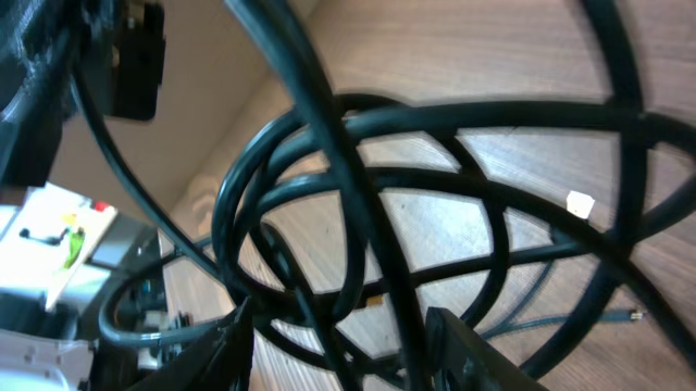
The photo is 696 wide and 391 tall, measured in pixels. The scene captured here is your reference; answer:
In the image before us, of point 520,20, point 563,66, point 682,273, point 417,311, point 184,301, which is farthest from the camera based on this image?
point 184,301

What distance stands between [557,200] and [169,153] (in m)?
0.86

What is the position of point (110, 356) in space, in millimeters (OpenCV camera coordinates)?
(-312, 216, 465)

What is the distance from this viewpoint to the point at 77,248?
6.454 ft

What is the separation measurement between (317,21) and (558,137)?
0.68 meters

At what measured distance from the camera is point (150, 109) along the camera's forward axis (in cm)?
18.8

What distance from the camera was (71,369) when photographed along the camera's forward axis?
416 millimetres

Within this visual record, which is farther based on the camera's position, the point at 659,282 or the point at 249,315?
the point at 659,282

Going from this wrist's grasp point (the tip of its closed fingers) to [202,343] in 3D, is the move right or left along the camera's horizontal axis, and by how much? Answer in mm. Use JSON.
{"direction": "left", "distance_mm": 28}

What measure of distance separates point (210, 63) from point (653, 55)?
81.2 centimetres

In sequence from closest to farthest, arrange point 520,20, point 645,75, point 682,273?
point 682,273 < point 645,75 < point 520,20

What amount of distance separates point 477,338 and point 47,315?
2.75 metres

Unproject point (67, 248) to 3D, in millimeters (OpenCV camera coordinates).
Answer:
(-1601, 310, 2021)

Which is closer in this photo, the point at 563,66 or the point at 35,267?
the point at 563,66

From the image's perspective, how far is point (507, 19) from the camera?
0.43 meters

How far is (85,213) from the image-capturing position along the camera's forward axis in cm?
205.5

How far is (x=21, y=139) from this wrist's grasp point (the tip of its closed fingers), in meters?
0.10

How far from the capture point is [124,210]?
90.5 centimetres

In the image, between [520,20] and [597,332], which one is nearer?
[597,332]

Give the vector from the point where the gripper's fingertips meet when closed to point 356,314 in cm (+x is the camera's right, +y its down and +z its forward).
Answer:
(1.3, 10.0, 30.1)

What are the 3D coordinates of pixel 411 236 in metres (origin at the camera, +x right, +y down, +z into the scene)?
(0.075, 0.046, 0.392)

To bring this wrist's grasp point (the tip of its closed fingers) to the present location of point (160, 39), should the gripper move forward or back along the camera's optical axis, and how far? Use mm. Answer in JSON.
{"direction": "forward", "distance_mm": 99}

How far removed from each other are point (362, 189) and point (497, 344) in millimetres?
276

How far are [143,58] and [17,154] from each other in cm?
10.7

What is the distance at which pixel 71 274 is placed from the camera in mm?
1920

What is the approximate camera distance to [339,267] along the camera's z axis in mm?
444

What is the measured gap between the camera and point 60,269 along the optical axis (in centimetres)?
201.2
